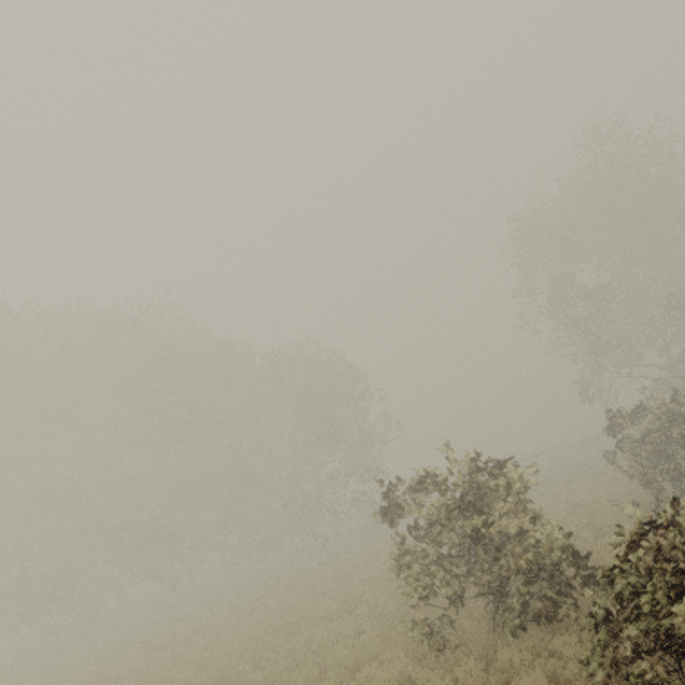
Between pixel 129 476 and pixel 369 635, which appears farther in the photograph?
pixel 129 476

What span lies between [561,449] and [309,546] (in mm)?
23768

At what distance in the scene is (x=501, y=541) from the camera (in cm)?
1018

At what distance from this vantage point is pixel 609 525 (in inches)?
626

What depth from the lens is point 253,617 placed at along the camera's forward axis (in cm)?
1930

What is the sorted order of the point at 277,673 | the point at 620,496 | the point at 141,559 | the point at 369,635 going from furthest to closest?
the point at 141,559 > the point at 620,496 > the point at 369,635 > the point at 277,673

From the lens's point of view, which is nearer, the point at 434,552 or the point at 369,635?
the point at 434,552

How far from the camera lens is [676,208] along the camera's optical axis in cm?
2745

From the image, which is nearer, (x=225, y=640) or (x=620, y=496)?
(x=225, y=640)

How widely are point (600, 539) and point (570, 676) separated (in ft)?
22.0

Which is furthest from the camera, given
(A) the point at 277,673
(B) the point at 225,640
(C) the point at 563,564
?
(B) the point at 225,640

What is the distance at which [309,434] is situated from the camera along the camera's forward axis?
1268 inches

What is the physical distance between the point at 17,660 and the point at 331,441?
1664 centimetres

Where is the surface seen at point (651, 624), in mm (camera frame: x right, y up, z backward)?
(3348, -3071, -5765)

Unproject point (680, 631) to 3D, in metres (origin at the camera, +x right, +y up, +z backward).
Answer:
(3.40, -2.92, -5.31)

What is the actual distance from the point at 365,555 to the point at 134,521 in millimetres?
12318

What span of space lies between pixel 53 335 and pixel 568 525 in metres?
27.8

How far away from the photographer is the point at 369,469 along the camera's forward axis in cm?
3101

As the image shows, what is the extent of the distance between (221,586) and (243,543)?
4260 millimetres

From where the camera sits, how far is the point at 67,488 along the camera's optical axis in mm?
30160

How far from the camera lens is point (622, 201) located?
2986cm

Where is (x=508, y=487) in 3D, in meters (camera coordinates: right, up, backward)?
(3.02, -2.64, -10.02)

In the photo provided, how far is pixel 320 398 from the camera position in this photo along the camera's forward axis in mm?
34295
